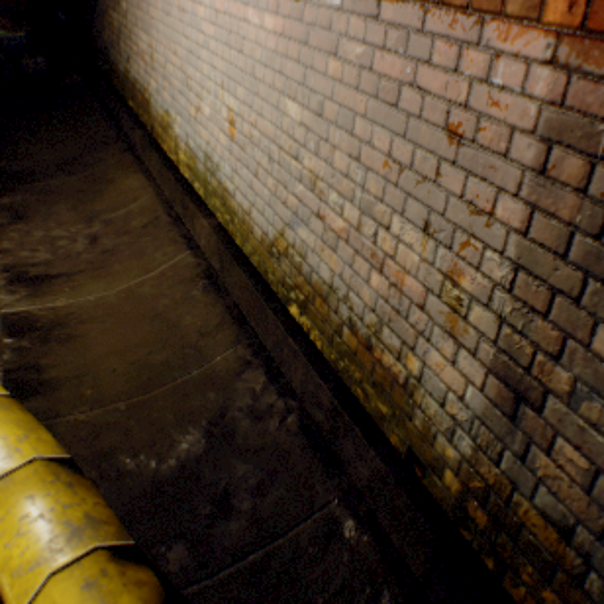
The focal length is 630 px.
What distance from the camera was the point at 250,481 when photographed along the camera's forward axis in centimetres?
289

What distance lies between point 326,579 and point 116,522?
82 cm

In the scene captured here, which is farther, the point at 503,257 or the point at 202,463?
the point at 202,463

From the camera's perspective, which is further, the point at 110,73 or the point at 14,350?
the point at 110,73

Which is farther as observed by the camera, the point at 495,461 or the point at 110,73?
the point at 110,73

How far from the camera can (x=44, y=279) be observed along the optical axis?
4701 millimetres

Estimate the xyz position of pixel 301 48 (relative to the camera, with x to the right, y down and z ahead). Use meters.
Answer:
(0.00, -1.23, 3.01)

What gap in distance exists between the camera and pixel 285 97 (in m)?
3.26

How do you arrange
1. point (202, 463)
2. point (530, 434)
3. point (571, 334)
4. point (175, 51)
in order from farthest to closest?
1. point (175, 51)
2. point (202, 463)
3. point (530, 434)
4. point (571, 334)

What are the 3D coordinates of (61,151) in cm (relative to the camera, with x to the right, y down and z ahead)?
(-273, -172, 725)

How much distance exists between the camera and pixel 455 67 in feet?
6.49

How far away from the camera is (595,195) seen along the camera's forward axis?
5.07 feet

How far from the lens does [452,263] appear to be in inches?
83.5

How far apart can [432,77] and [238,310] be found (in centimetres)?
217

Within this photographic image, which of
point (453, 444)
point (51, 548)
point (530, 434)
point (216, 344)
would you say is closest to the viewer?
point (530, 434)

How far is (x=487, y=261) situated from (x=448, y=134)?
453 mm

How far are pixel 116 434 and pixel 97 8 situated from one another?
7.84 metres

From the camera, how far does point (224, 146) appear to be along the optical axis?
14.1 feet

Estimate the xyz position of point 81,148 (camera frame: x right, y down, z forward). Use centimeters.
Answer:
(-249, -176, 722)

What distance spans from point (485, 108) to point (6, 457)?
2.03 m

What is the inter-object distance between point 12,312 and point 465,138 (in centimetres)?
342

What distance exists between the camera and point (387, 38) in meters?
2.32

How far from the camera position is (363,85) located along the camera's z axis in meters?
2.52
